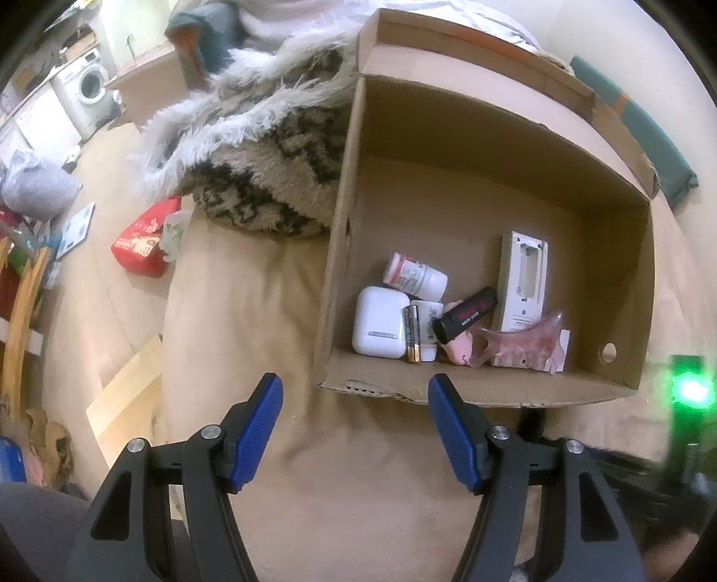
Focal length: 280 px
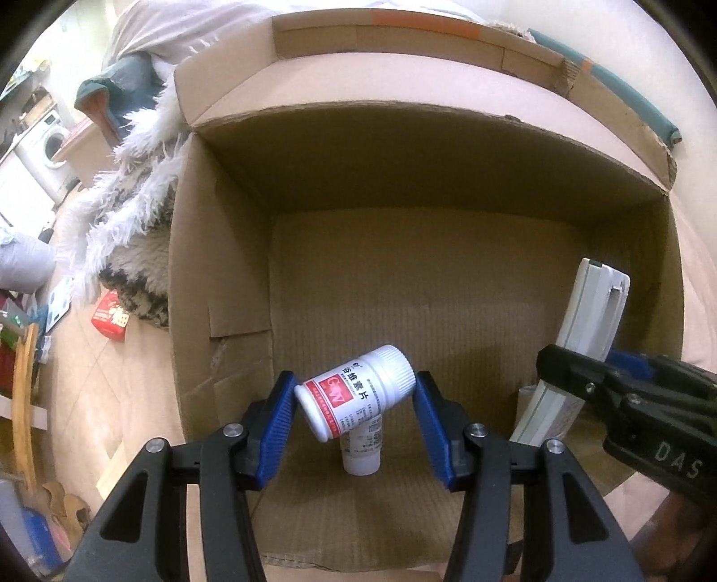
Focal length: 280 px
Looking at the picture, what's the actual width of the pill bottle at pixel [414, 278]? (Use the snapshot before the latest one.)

1.0 inches

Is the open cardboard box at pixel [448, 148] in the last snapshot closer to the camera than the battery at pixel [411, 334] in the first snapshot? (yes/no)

yes

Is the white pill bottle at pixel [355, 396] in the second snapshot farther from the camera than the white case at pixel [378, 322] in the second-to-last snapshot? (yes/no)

no

